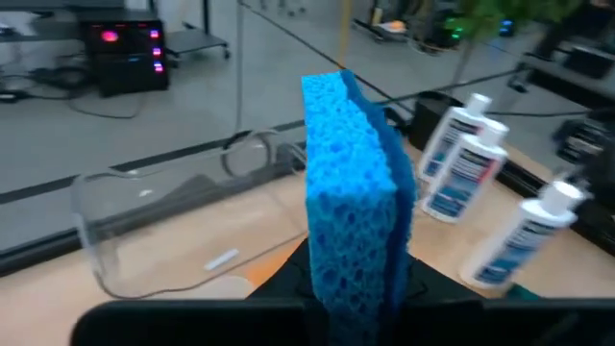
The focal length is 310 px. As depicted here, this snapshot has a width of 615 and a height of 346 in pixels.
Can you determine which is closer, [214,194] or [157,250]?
[157,250]

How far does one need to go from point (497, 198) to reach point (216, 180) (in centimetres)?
52.2

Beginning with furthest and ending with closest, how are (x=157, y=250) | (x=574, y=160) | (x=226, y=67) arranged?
1. (x=226, y=67)
2. (x=574, y=160)
3. (x=157, y=250)

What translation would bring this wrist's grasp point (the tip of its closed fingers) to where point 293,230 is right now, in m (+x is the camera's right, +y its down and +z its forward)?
(-0.034, 0.059, 0.342)

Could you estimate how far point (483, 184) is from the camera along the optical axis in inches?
18.20

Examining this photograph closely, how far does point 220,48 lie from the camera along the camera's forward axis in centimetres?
311.6

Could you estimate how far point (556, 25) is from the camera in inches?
35.02

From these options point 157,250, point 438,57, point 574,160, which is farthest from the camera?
point 438,57

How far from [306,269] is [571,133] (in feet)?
1.698

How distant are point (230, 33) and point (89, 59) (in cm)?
178.1

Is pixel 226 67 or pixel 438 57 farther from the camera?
pixel 438 57

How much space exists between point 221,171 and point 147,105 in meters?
1.999

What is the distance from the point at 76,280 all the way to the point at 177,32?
309.5cm

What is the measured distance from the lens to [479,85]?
353.9 centimetres

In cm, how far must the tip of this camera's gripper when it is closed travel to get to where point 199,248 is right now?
33.7

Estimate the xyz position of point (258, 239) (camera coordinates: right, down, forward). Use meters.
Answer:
(-0.071, 0.087, 0.428)

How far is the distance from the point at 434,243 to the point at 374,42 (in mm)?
4118

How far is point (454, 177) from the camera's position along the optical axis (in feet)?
1.548

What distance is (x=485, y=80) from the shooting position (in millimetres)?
3736

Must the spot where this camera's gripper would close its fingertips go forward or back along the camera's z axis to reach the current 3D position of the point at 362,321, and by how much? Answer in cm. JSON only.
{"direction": "back", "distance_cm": 4.9}

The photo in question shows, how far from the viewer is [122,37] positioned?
6.624ft

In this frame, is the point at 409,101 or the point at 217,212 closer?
the point at 217,212

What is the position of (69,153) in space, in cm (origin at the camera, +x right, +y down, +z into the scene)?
(-130.1, -12.5, 166.9)

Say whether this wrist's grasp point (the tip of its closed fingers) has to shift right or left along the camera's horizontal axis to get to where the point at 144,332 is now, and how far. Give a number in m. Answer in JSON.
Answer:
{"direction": "left", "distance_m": 0.029}

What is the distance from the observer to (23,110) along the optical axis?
1.871m

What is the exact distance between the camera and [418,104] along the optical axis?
0.635 metres

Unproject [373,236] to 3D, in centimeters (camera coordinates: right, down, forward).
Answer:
(1.1, 1.1, 5.6)
